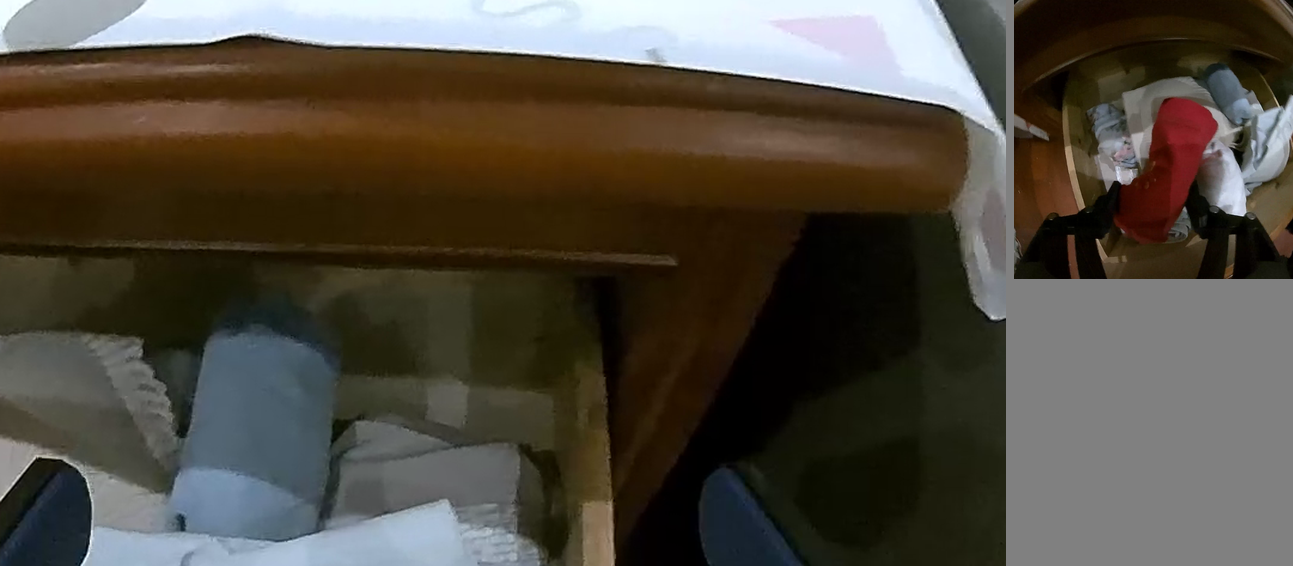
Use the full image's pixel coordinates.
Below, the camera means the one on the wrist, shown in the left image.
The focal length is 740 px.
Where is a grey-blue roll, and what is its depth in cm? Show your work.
Pixel: (258, 433)
Edge pixels: (190, 408), (333, 430)
Size in the image = sqrt((333 - 190)^2 + (430 - 408)^2) = 145 px
Real size: about 5.1 cm
Depth = focal length * real size / size in the image = 740 * 5.1 / 145 = 26.0 cm
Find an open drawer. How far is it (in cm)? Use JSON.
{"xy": [588, 517], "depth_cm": 21.6}
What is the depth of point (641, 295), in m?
0.228
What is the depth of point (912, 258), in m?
0.249
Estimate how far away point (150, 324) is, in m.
0.356
